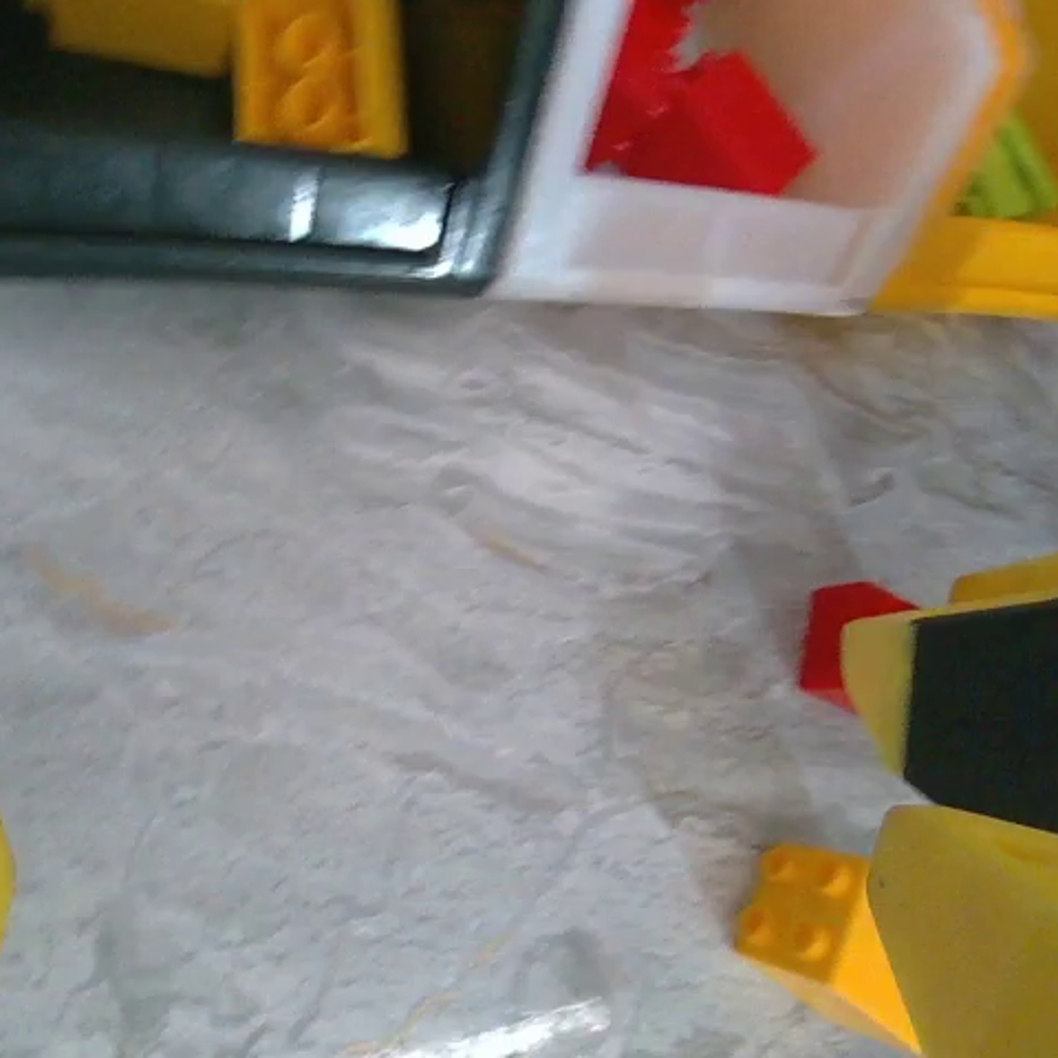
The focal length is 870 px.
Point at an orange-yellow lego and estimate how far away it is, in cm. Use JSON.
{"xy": [316, 60], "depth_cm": 19.1}
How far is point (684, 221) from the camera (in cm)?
20.7
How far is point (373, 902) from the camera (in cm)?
18.9
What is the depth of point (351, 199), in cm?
17.4
